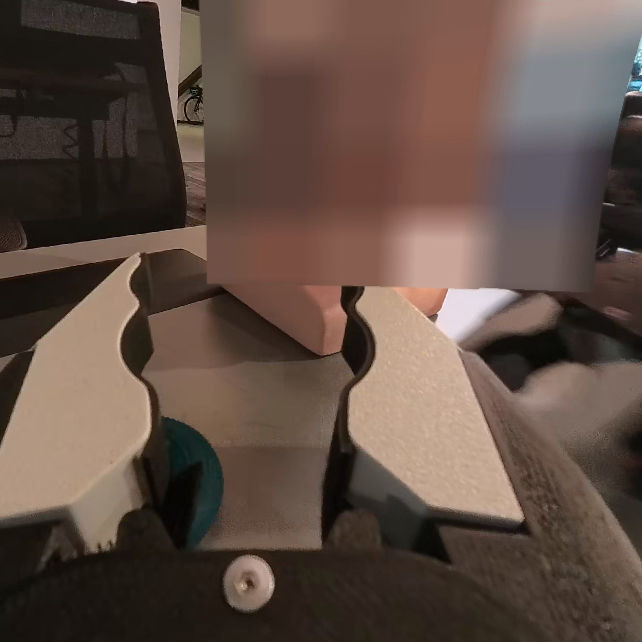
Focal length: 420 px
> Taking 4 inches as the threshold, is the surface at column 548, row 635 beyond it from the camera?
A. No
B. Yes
A
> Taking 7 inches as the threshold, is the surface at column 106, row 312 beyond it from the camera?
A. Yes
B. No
B
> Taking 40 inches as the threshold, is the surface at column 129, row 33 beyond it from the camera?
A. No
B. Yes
A
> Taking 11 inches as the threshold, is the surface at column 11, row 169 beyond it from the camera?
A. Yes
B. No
A
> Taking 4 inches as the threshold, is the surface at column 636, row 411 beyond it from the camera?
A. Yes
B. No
A
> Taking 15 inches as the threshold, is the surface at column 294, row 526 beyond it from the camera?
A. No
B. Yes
A
